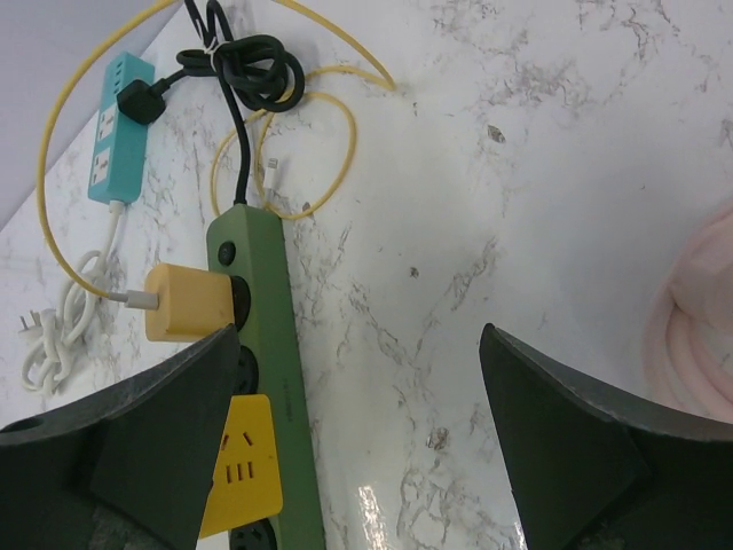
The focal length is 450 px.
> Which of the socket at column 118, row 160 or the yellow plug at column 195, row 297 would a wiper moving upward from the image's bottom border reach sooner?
the yellow plug
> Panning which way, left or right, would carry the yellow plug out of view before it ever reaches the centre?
right
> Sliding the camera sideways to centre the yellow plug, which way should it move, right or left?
left
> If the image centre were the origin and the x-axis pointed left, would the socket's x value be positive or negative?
positive
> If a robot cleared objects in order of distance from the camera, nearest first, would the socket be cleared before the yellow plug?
no
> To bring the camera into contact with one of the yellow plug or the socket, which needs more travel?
the socket
